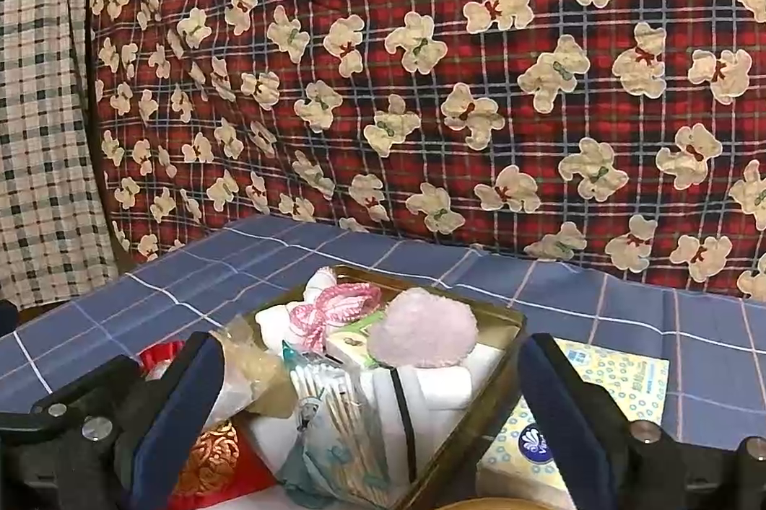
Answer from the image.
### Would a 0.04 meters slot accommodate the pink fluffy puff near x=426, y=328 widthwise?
no

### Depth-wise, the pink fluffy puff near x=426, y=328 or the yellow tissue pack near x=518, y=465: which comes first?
The nearer one is the yellow tissue pack.

